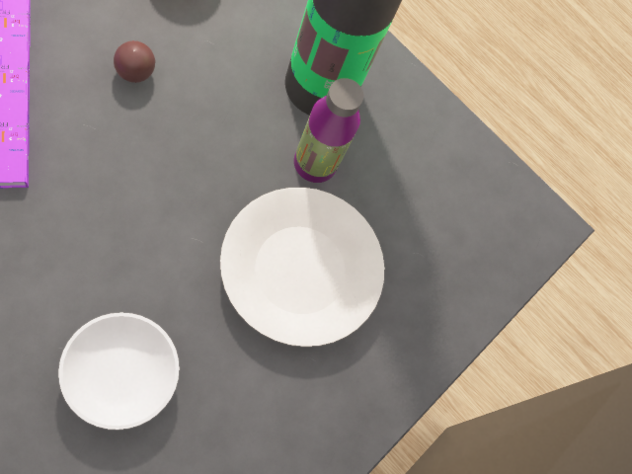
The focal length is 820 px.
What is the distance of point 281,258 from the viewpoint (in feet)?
2.533

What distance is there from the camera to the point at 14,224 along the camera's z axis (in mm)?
739

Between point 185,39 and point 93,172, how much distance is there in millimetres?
173

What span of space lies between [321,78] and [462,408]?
1017 millimetres

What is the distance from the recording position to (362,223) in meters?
0.782

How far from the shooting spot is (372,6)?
0.661 metres

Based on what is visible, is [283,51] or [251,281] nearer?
[251,281]

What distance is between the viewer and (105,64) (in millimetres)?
809

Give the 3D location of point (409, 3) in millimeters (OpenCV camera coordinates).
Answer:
(219, -548, 1918)

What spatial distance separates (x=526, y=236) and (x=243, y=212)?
0.960ft

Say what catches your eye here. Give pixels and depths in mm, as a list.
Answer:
- bowl (118, 370): 709 mm
- ball (134, 61): 775 mm
- bottle (329, 131): 714 mm
- plate (302, 267): 773 mm

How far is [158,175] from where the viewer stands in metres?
0.781

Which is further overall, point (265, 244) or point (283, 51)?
point (283, 51)

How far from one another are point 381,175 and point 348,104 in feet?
0.505

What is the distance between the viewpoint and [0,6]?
794 millimetres

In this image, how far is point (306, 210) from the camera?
78.5 cm

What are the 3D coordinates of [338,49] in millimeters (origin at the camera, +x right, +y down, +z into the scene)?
(20, -164, 718)

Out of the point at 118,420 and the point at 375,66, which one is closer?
the point at 118,420
